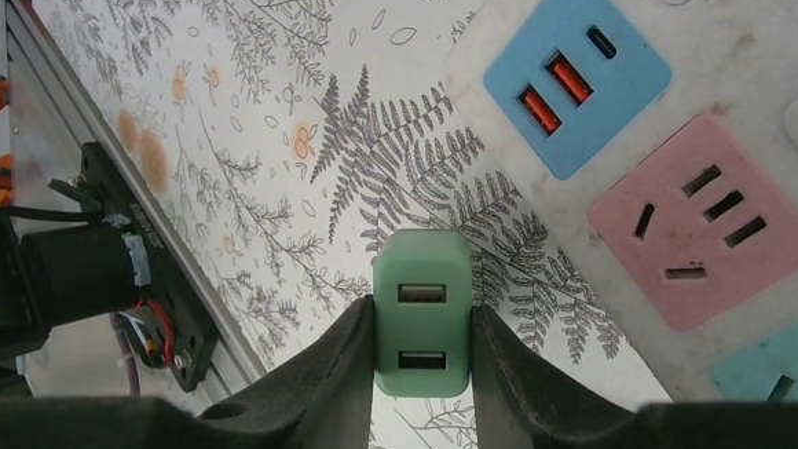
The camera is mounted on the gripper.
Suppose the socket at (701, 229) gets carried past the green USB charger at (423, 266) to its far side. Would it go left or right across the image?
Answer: Left
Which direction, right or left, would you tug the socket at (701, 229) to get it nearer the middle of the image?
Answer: Left
